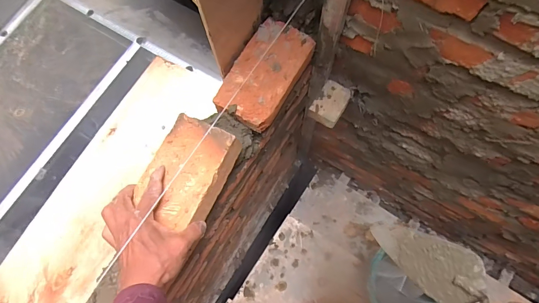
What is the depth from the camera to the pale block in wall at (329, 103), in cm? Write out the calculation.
Edges: (342, 85), (318, 122)
Actual span parallel to the image plane ≈ 9.1 cm
Span in the image = √((342 - 318)² + (122 - 85)²) = 44 px
Focal length ≈ 330 px
Depth = focal length · actual span / span in the image = 330 · 9.1 / 44 = 68.2 cm
